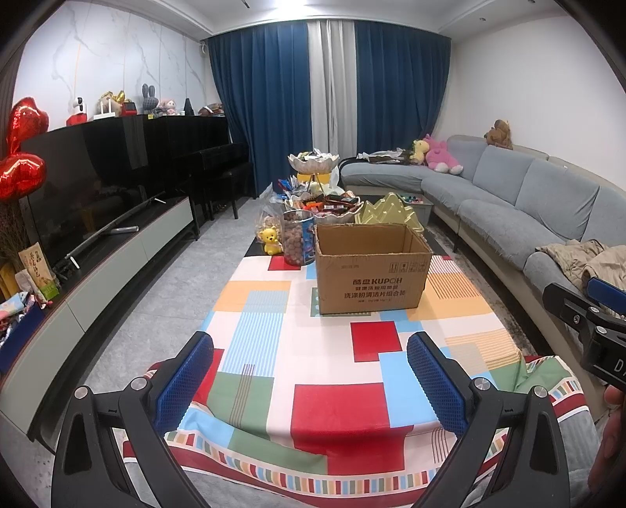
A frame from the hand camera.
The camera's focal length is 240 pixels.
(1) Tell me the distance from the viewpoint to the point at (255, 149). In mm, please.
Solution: About 2613 mm
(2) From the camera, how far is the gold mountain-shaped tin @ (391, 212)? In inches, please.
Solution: About 26.0 in
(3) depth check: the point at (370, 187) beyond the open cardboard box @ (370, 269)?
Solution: Yes
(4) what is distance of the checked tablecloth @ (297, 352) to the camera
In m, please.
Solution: About 0.439 m
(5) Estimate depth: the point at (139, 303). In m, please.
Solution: About 1.186 m
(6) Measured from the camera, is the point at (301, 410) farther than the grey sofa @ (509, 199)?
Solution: No
